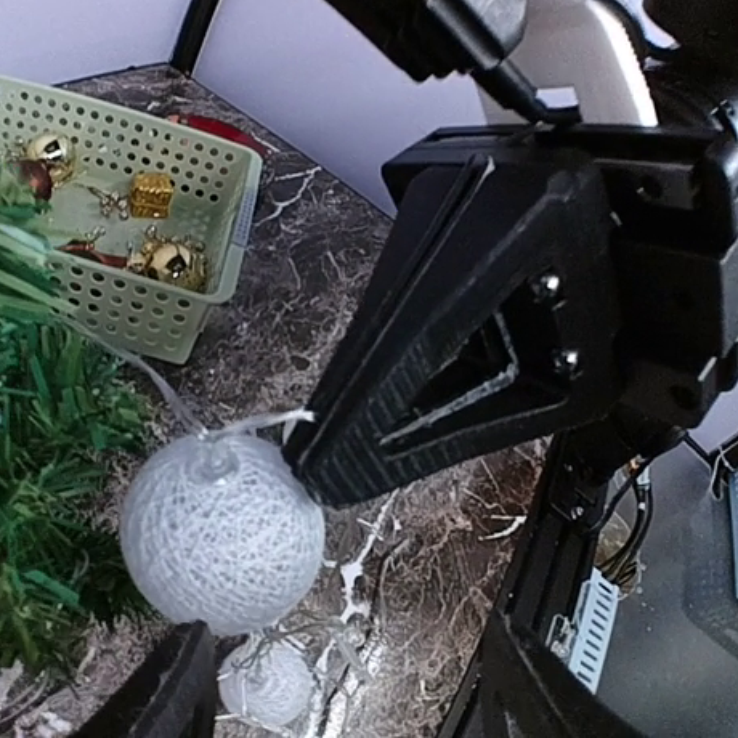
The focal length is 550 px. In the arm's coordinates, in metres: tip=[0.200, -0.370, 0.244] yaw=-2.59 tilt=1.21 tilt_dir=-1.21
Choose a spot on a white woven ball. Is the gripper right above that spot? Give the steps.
White woven ball: at (223, 530)
Spot straight below the gripper: (161, 716)
Gap right in the image ≈ -0.024 m, after correcting for the viewing angle (in raw pixels, the point is right of the landing spot)
Gap up in the image ≈ 0.022 m
Image right, in the arm's axes = (cos(yaw), sin(yaw)) = (cos(-2.59), sin(-2.59)) = (-0.852, -0.524)
Image up, in the arm's axes = (-sin(yaw), cos(yaw)) = (0.524, -0.852)
Move = gap right × image right + gap up × image up = -0.024 × (-0.852, -0.524) + 0.022 × (0.524, -0.852) = (0.032, -0.006) m
New position = tip + move = (0.200, -0.370) + (0.032, -0.006) = (0.232, -0.376) m
Length of the move = √(0.032² + (-0.006)²) = 0.033 m
Lined up (within 0.02 m)? 0.033 ≥ 0.02, so no
